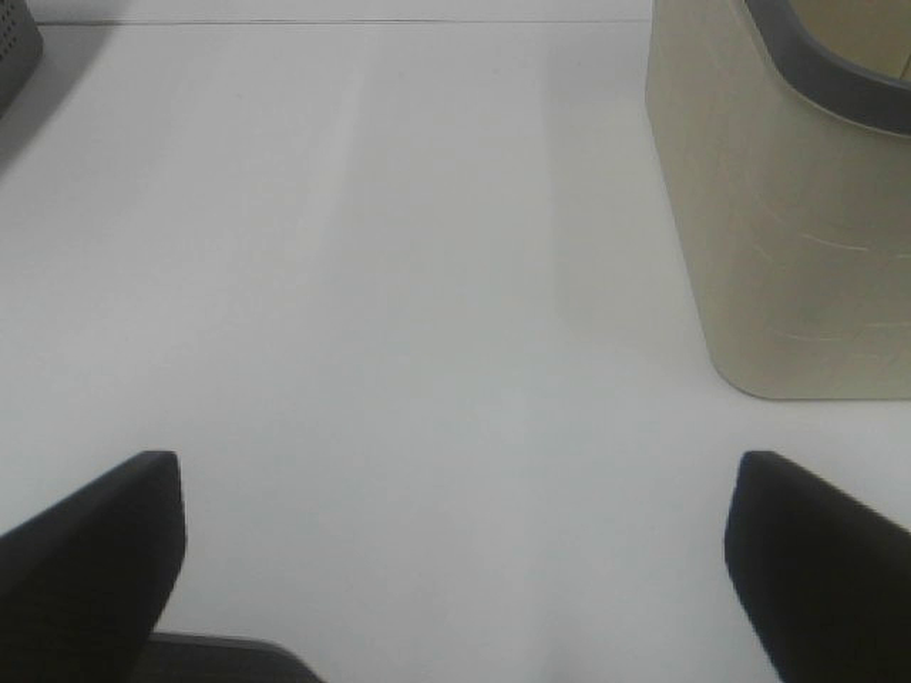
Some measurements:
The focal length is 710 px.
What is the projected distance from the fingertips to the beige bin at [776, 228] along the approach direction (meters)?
0.21 m
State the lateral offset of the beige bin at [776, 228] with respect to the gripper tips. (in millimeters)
right 146 mm
